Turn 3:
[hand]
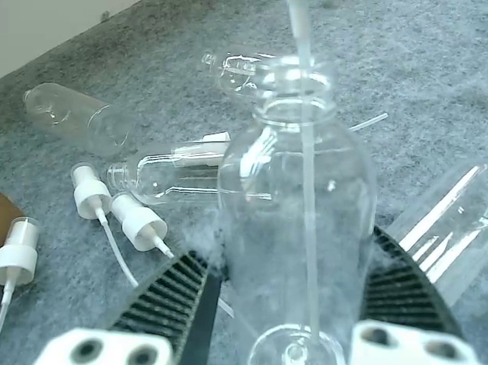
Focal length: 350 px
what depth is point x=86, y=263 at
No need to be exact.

0.22 metres

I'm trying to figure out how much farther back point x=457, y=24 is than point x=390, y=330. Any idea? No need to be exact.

0.23 metres

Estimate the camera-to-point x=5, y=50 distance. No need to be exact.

0.38 metres

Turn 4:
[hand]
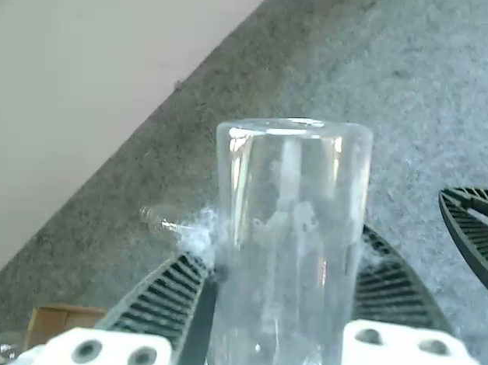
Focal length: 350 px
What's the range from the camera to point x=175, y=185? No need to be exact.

0.40 metres

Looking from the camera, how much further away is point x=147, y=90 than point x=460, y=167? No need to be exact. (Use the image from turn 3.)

0.11 metres

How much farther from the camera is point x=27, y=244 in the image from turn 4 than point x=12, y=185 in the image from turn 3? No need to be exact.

0.16 metres

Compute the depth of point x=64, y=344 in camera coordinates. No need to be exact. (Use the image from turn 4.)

0.07 metres

